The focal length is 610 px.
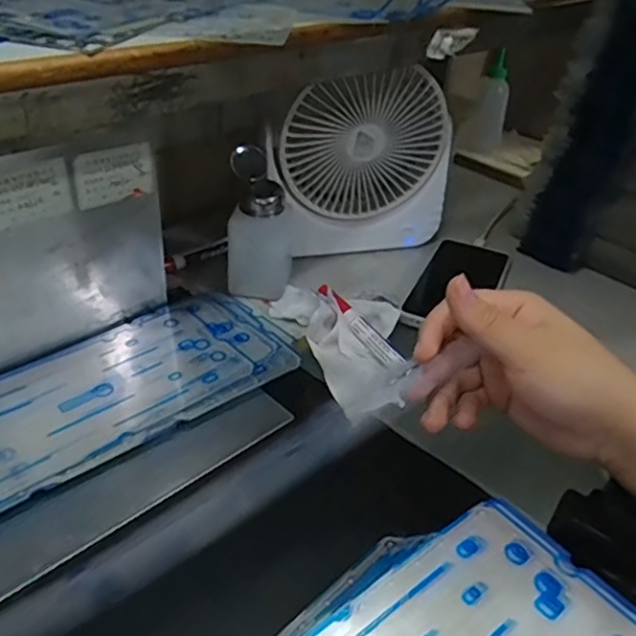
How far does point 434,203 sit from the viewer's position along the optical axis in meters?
0.658

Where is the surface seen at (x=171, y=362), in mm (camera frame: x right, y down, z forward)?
(-112, 34, 472)

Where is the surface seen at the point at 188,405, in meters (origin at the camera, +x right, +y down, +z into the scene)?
(-0.092, 0.062, 0.434)

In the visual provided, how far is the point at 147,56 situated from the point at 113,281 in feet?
0.763

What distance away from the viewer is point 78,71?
0.930ft

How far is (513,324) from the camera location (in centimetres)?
33.6

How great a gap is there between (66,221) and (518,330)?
31.5cm

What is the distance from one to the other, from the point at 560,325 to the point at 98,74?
27.1cm

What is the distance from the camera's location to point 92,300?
0.490 metres

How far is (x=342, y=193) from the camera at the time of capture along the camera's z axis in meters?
0.634

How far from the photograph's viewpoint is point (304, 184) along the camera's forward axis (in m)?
0.644

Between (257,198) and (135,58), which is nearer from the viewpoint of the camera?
(135,58)

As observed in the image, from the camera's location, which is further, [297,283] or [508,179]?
[508,179]

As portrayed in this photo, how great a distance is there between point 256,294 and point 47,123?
30.2cm

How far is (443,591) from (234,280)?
34.1 centimetres

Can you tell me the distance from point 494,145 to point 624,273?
0.397 meters

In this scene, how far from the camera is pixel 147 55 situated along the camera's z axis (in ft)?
0.994

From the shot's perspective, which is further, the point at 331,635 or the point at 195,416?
the point at 195,416

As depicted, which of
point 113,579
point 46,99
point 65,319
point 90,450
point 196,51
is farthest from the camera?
point 65,319

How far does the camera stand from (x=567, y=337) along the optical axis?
338 millimetres

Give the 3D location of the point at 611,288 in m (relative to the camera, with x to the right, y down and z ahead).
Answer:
(0.310, -0.031, 0.649)

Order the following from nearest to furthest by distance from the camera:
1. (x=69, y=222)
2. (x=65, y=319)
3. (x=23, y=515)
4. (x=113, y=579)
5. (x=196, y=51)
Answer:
(x=113, y=579), (x=196, y=51), (x=23, y=515), (x=69, y=222), (x=65, y=319)

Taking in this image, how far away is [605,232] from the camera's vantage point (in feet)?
2.046
